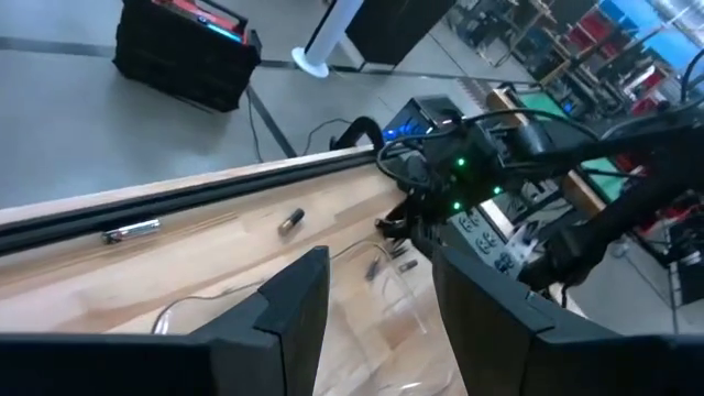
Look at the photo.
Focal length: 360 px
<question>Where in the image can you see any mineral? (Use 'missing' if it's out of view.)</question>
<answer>missing</answer>
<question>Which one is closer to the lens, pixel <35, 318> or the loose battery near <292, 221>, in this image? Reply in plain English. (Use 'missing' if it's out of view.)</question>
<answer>Pixel <35, 318> is closest.</answer>
